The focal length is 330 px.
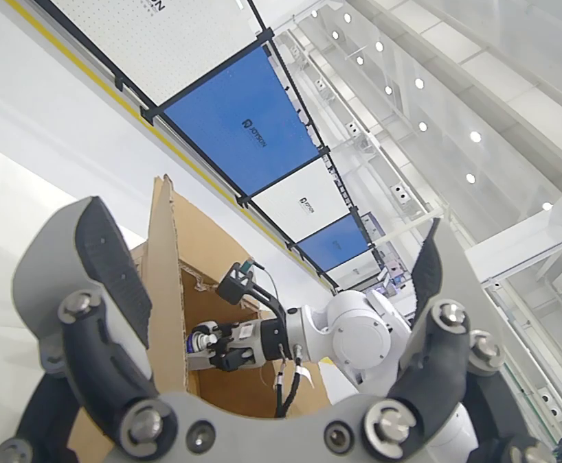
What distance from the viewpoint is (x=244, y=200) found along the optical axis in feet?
11.43

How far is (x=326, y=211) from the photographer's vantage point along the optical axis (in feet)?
13.60

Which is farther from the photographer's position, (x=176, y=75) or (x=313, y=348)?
(x=176, y=75)

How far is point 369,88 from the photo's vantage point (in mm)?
9599

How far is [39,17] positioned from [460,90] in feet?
28.61

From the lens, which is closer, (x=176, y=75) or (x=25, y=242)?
(x=25, y=242)

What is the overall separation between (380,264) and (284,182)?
309.6 centimetres

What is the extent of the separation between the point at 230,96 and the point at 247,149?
1.926 feet

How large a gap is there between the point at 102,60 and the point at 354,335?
2430 millimetres

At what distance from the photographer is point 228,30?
83.80 inches

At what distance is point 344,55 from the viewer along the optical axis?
977.0cm

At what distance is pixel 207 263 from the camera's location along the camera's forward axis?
1.777 ft

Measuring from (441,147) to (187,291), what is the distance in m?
9.64

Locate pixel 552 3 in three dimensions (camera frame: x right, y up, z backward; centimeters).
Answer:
(518.5, 433.5, -562.2)

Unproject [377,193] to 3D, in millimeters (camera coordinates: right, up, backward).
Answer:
(2555, 1027, -8701)

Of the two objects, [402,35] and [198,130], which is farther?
[402,35]

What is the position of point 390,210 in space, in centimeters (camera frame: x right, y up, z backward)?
(281.8, 53.9, -849.5)

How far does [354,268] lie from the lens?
572.2 centimetres

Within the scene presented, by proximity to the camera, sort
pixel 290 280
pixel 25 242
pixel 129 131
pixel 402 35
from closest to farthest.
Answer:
pixel 25 242
pixel 129 131
pixel 290 280
pixel 402 35

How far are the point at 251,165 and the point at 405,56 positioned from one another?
7713 mm

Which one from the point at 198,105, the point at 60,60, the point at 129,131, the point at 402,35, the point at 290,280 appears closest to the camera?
the point at 60,60

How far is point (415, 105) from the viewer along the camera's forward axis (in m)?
8.96

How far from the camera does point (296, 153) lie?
3.25 m
